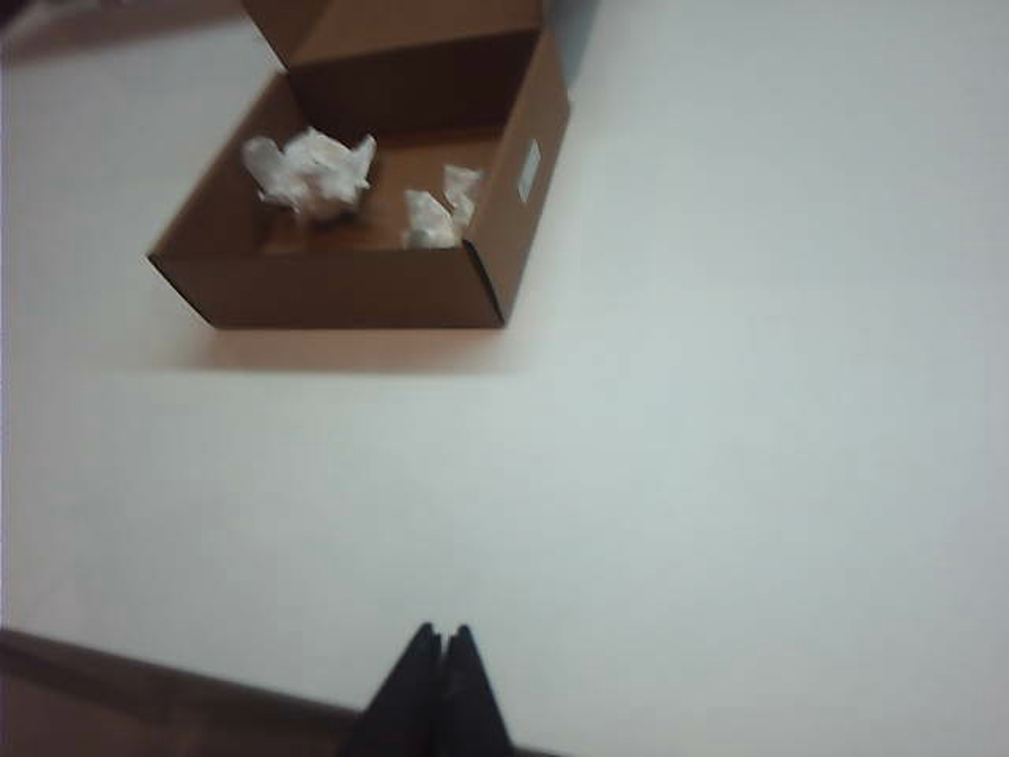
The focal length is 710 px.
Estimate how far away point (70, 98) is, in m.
0.735
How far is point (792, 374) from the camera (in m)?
0.319
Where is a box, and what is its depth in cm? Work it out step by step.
Position in the image: (450, 79)
Endpoints: (212, 164), (554, 164)
Span in the image = 554 − 212 = 342 px
True span ≈ 22.0 cm
Depth = focal length × true span / span in the image = 710 × 22.0 / 342 = 45.7 cm
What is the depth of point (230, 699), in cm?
30.8
